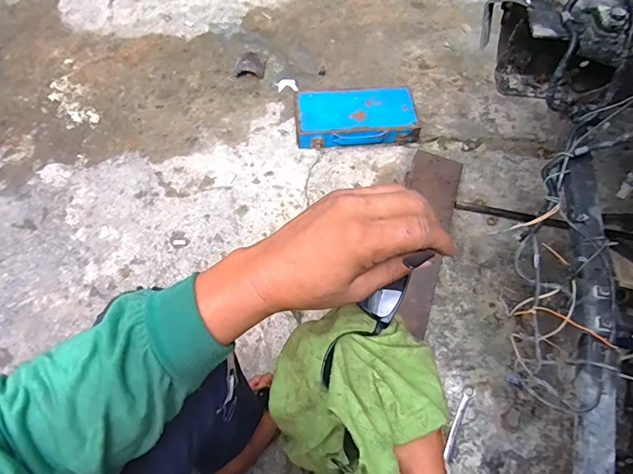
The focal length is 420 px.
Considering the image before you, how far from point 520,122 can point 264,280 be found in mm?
1156

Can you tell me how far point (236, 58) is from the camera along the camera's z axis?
4.045ft

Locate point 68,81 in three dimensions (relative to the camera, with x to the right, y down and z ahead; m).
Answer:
(-0.697, -0.438, 1.188)

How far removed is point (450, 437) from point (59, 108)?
1.234 meters

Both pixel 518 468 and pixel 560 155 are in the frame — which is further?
pixel 518 468

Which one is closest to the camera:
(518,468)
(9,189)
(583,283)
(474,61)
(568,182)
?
(583,283)

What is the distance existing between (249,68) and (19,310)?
2.709ft

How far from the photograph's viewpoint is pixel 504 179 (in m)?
1.045

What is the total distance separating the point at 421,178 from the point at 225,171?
1.561ft

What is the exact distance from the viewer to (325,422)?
0.367 metres

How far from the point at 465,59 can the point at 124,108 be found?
1.013 m

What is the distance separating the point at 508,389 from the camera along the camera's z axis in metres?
0.816

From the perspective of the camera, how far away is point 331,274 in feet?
0.903

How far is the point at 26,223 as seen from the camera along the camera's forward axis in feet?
3.203

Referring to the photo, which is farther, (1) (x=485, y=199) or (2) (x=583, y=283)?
(1) (x=485, y=199)

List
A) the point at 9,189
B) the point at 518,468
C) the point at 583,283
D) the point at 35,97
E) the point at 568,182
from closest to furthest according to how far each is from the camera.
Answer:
the point at 583,283 → the point at 568,182 → the point at 518,468 → the point at 9,189 → the point at 35,97

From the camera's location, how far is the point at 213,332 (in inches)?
11.56

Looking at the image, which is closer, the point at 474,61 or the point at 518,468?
the point at 518,468

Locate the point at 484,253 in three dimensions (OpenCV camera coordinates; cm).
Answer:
(37.4, 3.7, 94.1)

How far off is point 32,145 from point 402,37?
1.104m

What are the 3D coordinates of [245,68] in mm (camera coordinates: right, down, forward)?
(-201, -477, 1198)

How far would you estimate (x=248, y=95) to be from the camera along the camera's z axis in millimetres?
1183

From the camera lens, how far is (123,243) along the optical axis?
953mm
